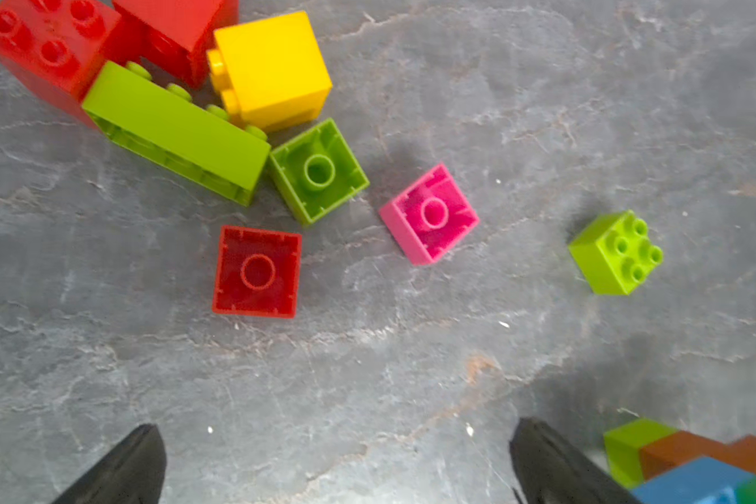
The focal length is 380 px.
which is farther from the gripper fingertips, the blue brick @ 691,495 or the green brick @ 151,120?
the blue brick
Which direction, right or left, takes the gripper closer to the red square lego brick @ 260,255?
left
The blue brick @ 691,495 stays where it is. Does the red square lego brick @ 260,255 need to move up or down in the image to get there?
down
If the camera-carrying gripper advances 100 millimetres, do the fingertips stop short of the point even with the red square lego brick @ 260,255?
no
